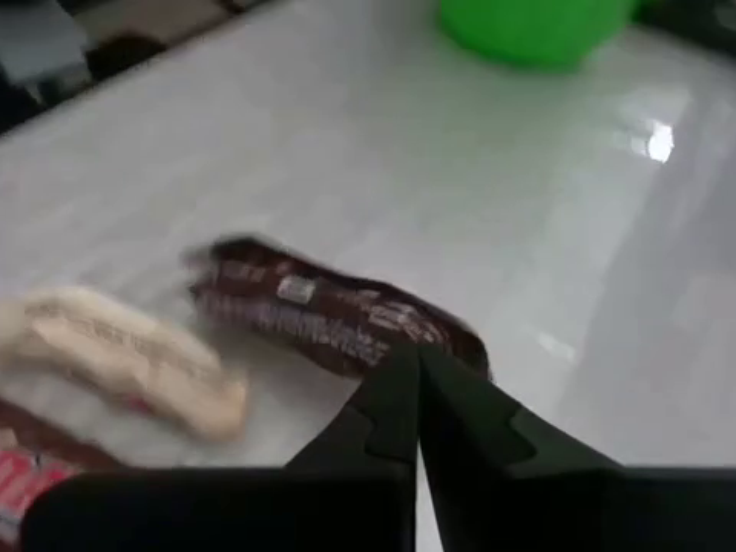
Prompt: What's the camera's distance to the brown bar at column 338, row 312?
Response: about 14.0 cm

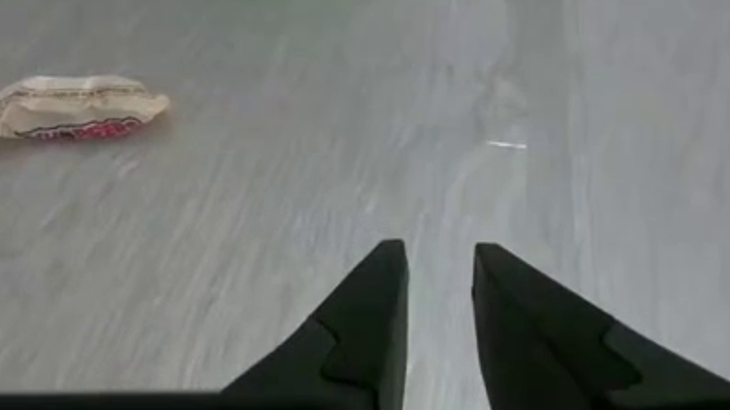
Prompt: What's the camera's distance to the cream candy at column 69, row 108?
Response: about 25.6 cm

